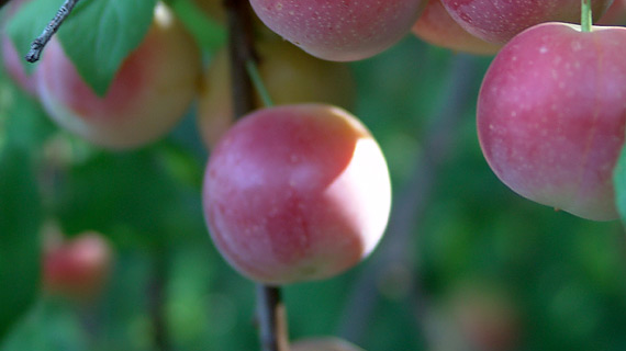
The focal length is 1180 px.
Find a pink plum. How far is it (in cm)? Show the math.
Pixel: (565, 112)
Edges: (523, 195), (608, 26)
Span in pixels = sqrt((608 - 523)^2 + (195 - 26)^2) = 189 px
Actual span: about 2.8 cm
Depth = focal length * actual span / span in pixels = 1180 * 2.8 / 189 = 17.5 cm
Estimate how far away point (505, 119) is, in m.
0.179
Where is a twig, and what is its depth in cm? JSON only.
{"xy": [64, 11], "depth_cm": 18.3}
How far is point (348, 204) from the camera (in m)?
0.228
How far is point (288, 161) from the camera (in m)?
0.226
